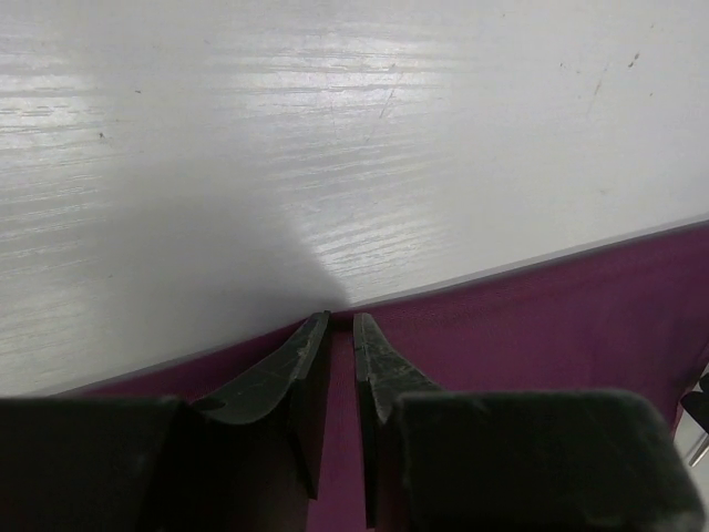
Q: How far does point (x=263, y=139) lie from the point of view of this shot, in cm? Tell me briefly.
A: The depth of point (x=263, y=139) is 11.9 centimeters.
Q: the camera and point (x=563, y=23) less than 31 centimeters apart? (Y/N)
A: Y
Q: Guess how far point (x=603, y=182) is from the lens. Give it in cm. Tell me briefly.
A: Point (x=603, y=182) appears at a camera distance of 18.1 centimeters.
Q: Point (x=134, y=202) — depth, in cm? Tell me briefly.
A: The z-distance from the camera to point (x=134, y=202) is 11.2 centimeters.
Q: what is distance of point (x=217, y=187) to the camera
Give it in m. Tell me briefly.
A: The camera sees point (x=217, y=187) at a depth of 0.120 meters.
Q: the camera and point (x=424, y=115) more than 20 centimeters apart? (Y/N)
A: N
